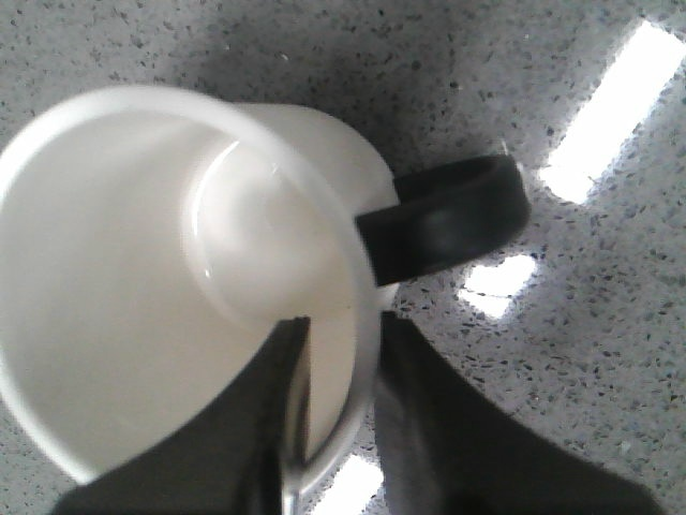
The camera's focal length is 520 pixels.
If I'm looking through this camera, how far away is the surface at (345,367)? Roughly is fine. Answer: 0.15 m
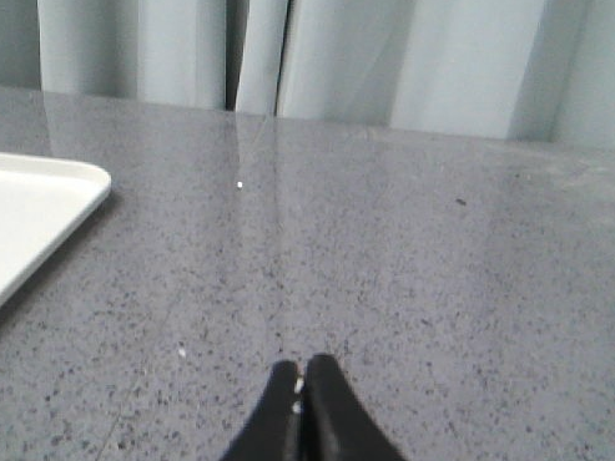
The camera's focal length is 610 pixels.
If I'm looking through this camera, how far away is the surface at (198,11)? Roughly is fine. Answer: 0.59 m
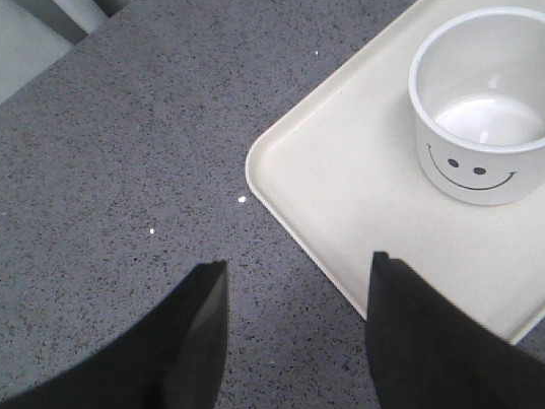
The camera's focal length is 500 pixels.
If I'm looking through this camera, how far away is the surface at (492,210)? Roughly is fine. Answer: 0.32 m
